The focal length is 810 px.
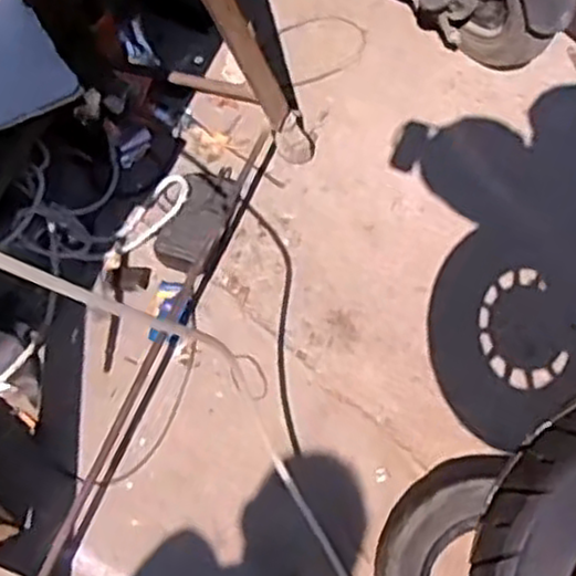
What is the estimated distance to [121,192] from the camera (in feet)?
4.85

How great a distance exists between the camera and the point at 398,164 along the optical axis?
146.7 centimetres

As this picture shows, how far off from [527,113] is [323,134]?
0.37 m

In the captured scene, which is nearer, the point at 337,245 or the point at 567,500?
the point at 567,500

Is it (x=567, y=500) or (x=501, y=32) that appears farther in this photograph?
(x=501, y=32)

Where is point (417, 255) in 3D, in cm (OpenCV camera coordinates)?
(21.8, -5.5, 137.9)

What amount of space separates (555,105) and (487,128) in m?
0.13

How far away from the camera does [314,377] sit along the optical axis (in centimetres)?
130.4

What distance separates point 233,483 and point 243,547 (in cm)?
9.3

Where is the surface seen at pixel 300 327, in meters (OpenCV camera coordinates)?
(0.020, 0.065, 1.345)

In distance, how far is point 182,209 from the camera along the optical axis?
1.38m

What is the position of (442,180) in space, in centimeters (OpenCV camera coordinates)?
(27.4, -19.1, 143.6)

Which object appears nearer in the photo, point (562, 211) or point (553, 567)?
point (553, 567)

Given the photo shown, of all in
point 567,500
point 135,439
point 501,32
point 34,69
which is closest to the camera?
point 567,500

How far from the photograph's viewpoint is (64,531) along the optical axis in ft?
4.03

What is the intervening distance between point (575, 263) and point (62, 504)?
901 mm

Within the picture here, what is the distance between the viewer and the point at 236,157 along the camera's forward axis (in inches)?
58.67

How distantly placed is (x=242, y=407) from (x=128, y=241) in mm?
356

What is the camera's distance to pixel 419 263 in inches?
54.01

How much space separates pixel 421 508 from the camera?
112.9 cm

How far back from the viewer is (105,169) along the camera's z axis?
1.48 m

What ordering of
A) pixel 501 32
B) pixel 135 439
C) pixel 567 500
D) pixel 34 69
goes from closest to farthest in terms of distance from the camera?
pixel 567 500, pixel 34 69, pixel 135 439, pixel 501 32

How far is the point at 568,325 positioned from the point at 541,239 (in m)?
0.16
